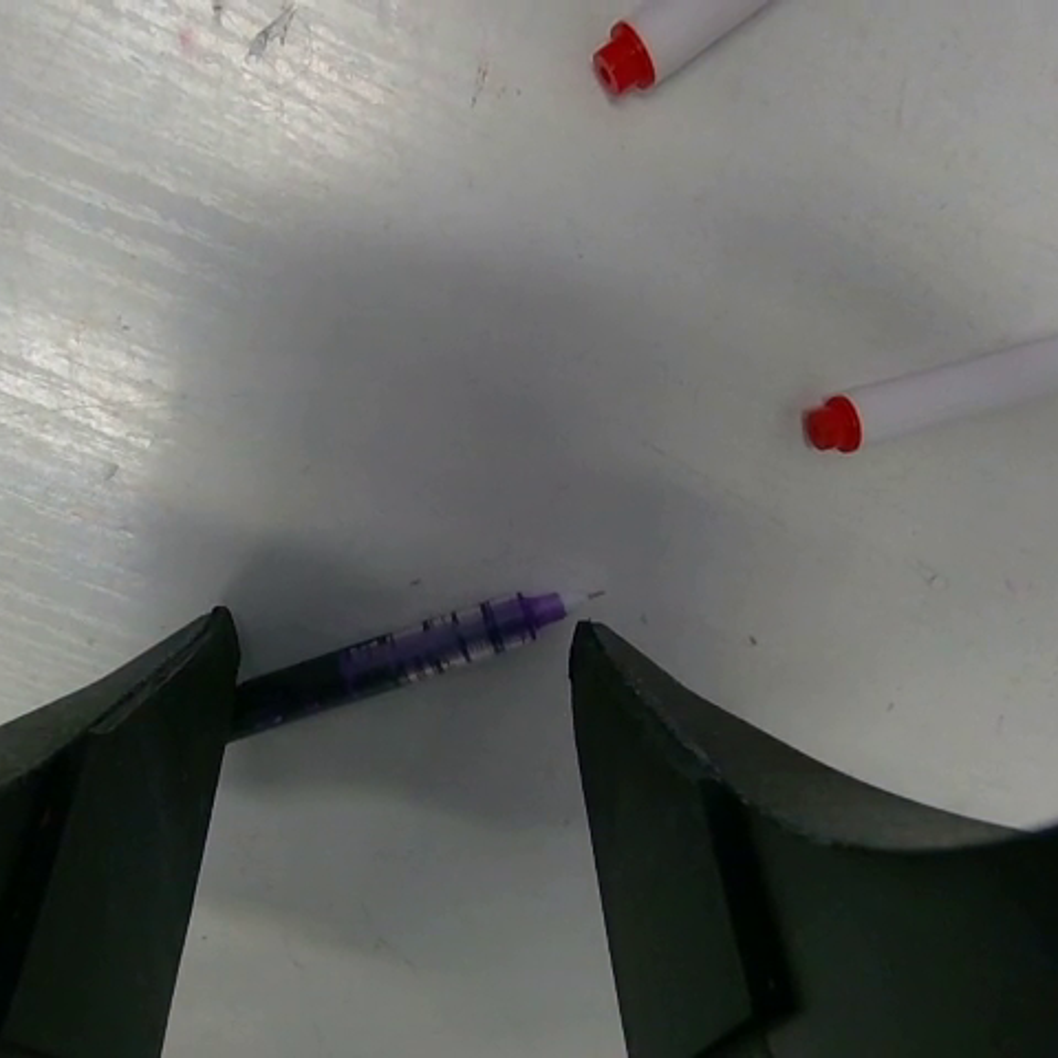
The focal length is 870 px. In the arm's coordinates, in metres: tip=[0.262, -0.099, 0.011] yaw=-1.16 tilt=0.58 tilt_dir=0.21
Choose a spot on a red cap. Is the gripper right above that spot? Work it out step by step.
Red cap: at (624, 67)
Spot straight below the gripper: (401, 626)
Offset right in the image ≈ 0.032 m
Offset up in the image ≈ 0.089 m
Image right, in the arm's axes = (cos(yaw), sin(yaw)) = (cos(-1.16), sin(-1.16)) = (0.399, -0.917)
Image up, in the arm's axes = (-sin(yaw), cos(yaw)) = (0.917, 0.399)
Move = offset right × image right + offset up × image up = 0.032 × (0.399, -0.917) + 0.089 × (0.917, 0.399) = (0.094, 0.006) m
Goal = tip + move = (0.262, -0.099) + (0.094, 0.006) = (0.356, -0.093) m
Length of the move = √(0.094² + 0.006²) = 0.094 m
Lined up (within 0.02 m)? 0.094 ≥ 0.02, so no
